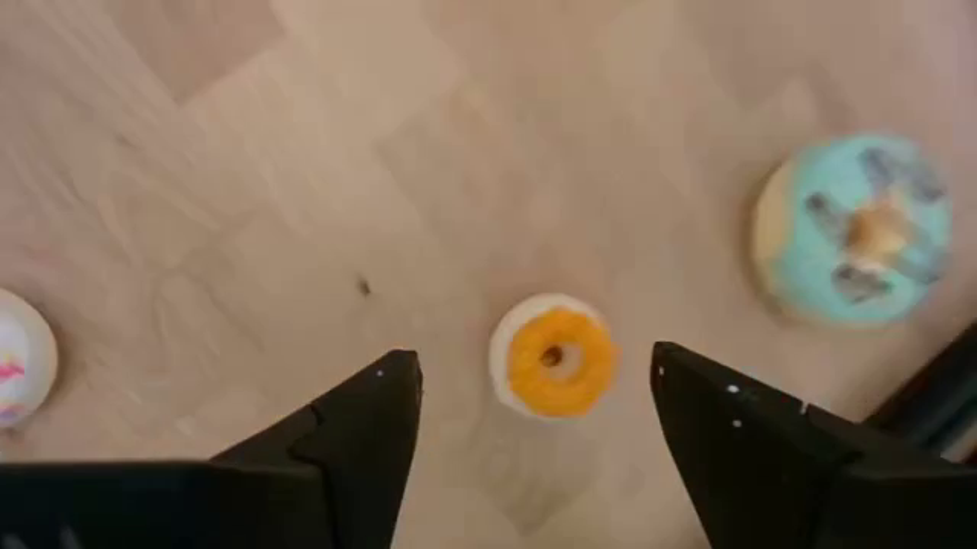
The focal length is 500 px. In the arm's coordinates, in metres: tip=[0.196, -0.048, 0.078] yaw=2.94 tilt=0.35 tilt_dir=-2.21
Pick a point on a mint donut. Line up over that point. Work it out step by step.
Mint donut: at (858, 229)
Spot straight below the gripper: (484, 313)
Gap right in the picture: about 0.136 m
Gap up in the picture: about 0.034 m
Picture right, in the arm's axes = (cos(yaw), sin(yaw)) = (cos(2.94), sin(2.94)) = (-0.980, 0.200)
Picture up, in the arm's axes = (-sin(yaw), cos(yaw)) = (-0.200, -0.980)
Move = gap right * picture right + gap up * picture up = 0.136 * (-0.980, 0.200) + 0.034 * (-0.200, -0.980) = (-0.140, -0.006) m
Target = tip + move = (0.196, -0.048) + (-0.140, -0.006) = (0.056, -0.054) m
Length of the move = sqrt((-0.140)^2 + (-0.006)^2) = 0.140 m
Already lined up (within 0.02 m)? 0.140 >= 0.02, so no
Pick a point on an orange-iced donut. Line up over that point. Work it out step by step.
Orange-iced donut: at (556, 359)
Spot straight below the gripper: (484, 313)
Gap right in the picture: about 0.024 m
Gap up in the picture: about -0.014 m
Picture right, in the arm's axes = (cos(yaw), sin(yaw)) = (cos(2.94), sin(2.94)) = (-0.980, 0.200)
Picture up, in the arm's axes = (-sin(yaw), cos(yaw)) = (-0.200, -0.980)
Move = gap right * picture right + gap up * picture up = 0.024 * (-0.980, 0.200) + (-0.014) * (-0.200, -0.980) = (-0.021, 0.019) m
Target = tip + move = (0.196, -0.048) + (-0.021, 0.019) = (0.175, -0.029) m
Length of the move = sqrt((-0.021)^2 + 0.019^2) = 0.028 m
Already lined up (within 0.02 m)? 0.028 >= 0.02, so no
